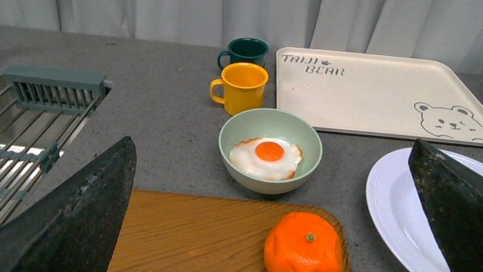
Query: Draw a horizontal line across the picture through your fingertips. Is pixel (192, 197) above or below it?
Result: Pixel (192, 197) appears below the fingertips in the picture.
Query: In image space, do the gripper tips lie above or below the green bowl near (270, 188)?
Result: The gripper tips appear above the green bowl near (270, 188) in the image.
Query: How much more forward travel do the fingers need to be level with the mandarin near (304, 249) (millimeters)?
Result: About 104 mm, forward only.
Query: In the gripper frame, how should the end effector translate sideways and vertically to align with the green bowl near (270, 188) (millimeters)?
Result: Move 26 mm right and 223 mm down.
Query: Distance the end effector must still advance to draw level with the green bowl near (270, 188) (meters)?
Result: About 0.193 m, forward only.
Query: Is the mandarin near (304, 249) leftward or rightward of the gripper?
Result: I'd say right.
